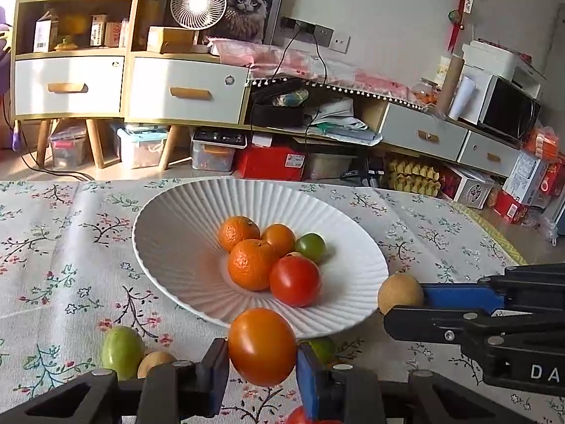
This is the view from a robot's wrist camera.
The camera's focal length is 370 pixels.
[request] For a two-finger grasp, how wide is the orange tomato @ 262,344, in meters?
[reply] around 0.028 meters
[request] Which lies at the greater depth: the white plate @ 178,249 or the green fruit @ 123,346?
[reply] the white plate
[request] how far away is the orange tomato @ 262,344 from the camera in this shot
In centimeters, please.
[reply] around 14.1 centimeters
